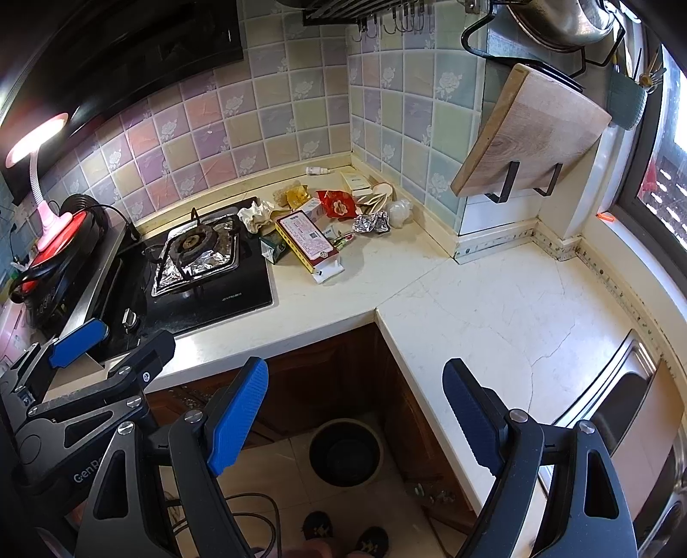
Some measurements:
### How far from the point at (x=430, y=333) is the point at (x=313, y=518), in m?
1.023 m.

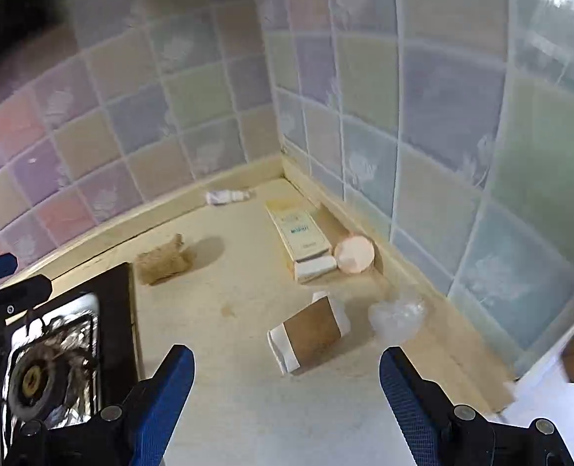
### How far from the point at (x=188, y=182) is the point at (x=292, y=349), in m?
0.447 m.

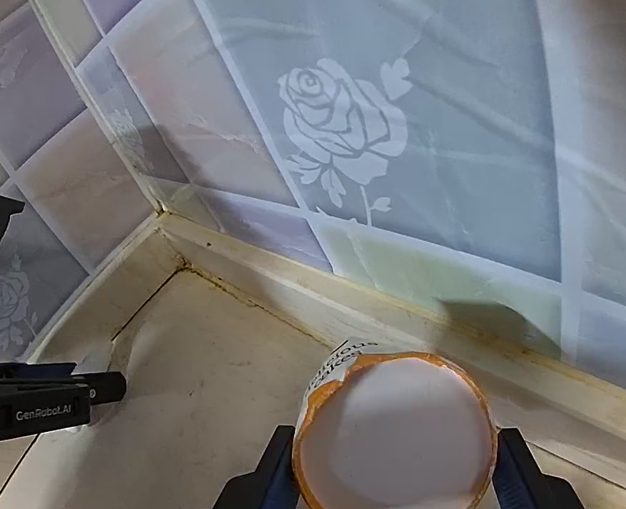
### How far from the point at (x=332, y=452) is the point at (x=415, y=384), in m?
0.026 m.

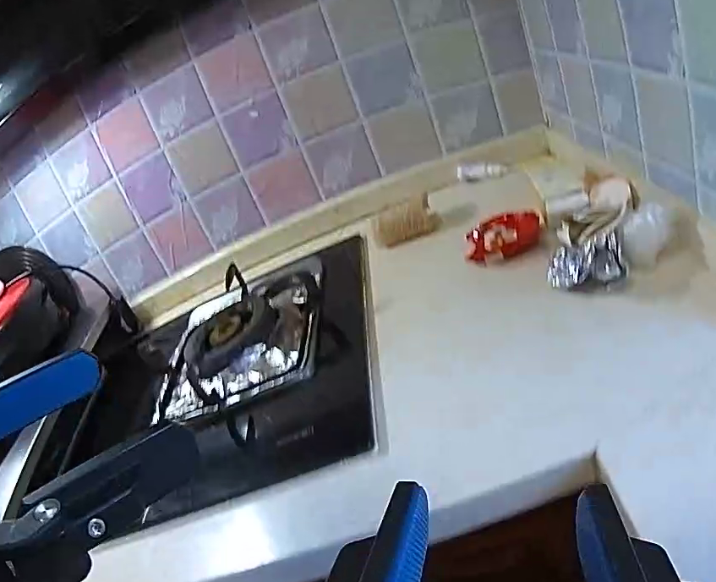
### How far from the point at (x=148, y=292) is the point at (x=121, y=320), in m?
0.083 m.

